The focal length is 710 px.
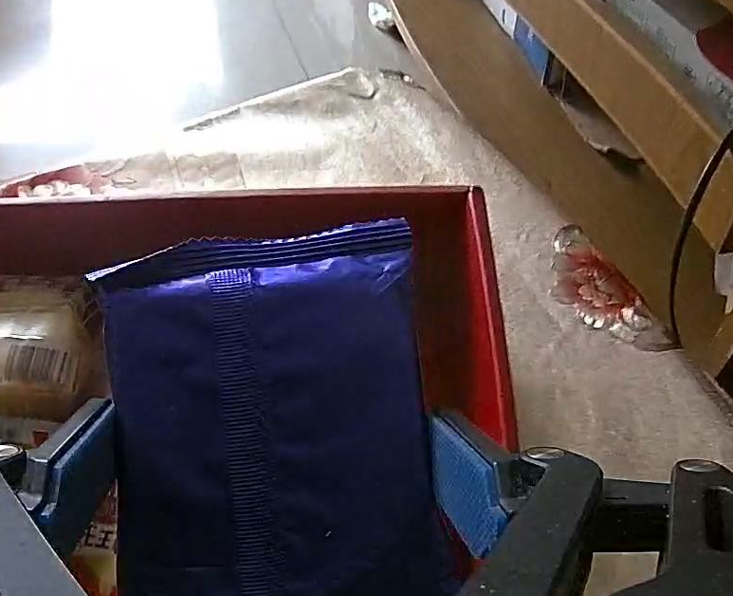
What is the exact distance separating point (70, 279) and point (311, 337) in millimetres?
165

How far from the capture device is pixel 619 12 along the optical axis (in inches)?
17.01

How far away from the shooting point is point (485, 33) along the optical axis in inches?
29.21

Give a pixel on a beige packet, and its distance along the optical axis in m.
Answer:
(33, 345), 0.231 m

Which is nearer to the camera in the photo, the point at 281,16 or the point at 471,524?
the point at 471,524

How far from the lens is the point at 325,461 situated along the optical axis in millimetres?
130

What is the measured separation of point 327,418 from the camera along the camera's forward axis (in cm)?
13.2

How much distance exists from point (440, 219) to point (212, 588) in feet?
0.535

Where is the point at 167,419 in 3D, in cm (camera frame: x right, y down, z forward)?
(-3.7, 2.3, 12.9)

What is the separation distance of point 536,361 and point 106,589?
0.183 metres

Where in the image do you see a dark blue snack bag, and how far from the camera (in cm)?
(270, 421), 13.0 cm

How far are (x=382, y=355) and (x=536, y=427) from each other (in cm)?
14.7

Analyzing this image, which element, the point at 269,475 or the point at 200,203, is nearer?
the point at 269,475

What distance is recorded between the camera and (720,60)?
35.0cm

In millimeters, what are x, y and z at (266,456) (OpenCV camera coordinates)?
(-18, 29, 129)

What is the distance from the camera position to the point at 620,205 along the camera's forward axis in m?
0.566

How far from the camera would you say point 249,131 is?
37.5 centimetres

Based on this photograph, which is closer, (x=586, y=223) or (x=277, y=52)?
(x=586, y=223)

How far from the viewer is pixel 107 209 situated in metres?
0.248
